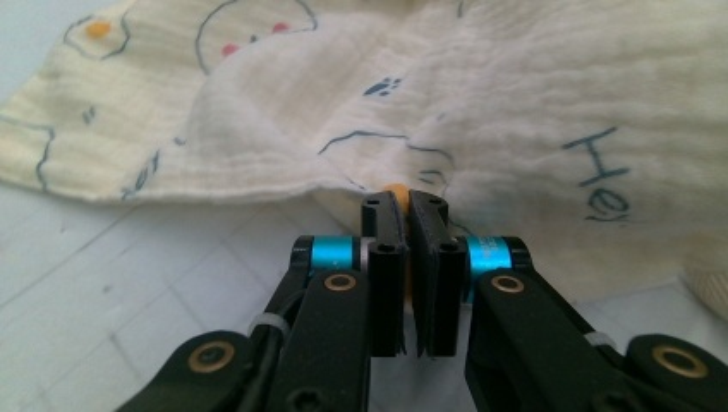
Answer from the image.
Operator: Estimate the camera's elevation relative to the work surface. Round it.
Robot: roughly 0.11 metres
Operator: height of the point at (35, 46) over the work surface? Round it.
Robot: roughly 0.00 metres
